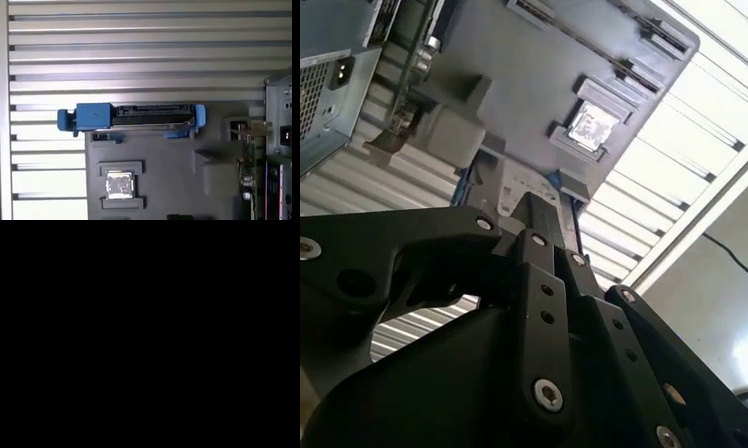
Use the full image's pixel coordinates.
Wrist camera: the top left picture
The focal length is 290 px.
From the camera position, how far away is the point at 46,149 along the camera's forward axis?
1.251 ft

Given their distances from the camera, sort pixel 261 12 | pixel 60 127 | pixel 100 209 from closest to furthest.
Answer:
pixel 60 127
pixel 100 209
pixel 261 12

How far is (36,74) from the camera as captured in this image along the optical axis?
390 mm

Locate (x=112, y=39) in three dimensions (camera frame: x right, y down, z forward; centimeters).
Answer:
(-4.4, -9.3, 38.9)

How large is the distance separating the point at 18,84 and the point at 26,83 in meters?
0.011

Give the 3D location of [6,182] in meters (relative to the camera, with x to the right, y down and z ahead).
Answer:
(-0.186, 0.097, 0.379)

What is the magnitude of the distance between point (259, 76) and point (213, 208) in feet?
0.605

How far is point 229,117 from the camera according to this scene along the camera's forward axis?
1.121 ft

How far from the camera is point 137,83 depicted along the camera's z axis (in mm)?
383

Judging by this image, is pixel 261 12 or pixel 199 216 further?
pixel 261 12

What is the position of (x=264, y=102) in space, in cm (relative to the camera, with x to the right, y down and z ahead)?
(15.8, -1.1, 37.2)

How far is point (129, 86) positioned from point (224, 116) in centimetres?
13.1

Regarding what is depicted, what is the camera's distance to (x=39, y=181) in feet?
1.241

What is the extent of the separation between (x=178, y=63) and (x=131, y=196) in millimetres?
183

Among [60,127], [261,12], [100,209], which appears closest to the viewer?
[60,127]

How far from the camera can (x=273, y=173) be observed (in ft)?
1.092

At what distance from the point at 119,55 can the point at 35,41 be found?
11.3cm

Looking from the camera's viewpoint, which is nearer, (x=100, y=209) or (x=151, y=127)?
(x=151, y=127)

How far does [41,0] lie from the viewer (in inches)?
15.64

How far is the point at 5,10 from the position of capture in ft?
1.303

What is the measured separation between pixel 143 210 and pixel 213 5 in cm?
28.4

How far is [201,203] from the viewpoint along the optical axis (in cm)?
35.8

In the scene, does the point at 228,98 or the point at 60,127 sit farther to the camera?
the point at 228,98
